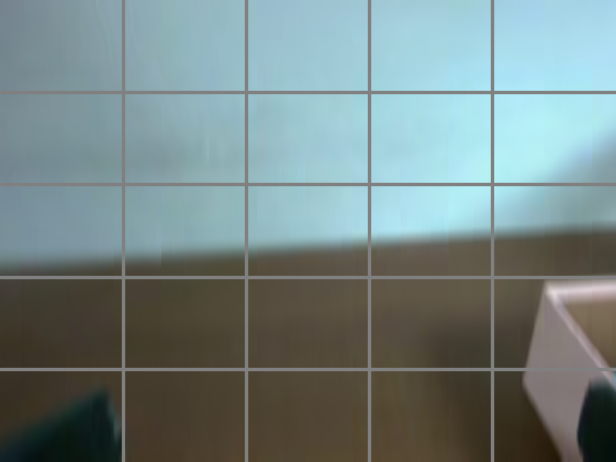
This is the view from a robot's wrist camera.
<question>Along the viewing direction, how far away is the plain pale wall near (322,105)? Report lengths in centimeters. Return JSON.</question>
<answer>{"answer_cm": 55.7}</answer>
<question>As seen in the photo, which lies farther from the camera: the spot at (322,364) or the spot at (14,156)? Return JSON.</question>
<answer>{"answer": "spot at (14,156)"}</answer>
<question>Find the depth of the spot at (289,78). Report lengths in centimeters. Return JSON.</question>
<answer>{"answer_cm": 54.4}</answer>
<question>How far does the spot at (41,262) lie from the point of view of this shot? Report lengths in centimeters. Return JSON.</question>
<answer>{"answer_cm": 62.8}</answer>
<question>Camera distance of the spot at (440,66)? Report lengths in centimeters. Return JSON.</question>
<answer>{"answer_cm": 53.6}</answer>
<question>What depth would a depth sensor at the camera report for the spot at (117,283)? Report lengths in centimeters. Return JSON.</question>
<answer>{"answer_cm": 57.6}</answer>
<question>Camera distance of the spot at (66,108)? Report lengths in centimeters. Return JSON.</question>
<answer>{"answer_cm": 55.9}</answer>
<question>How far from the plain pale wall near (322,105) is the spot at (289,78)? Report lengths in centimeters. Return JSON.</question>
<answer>{"answer_cm": 4.7}</answer>
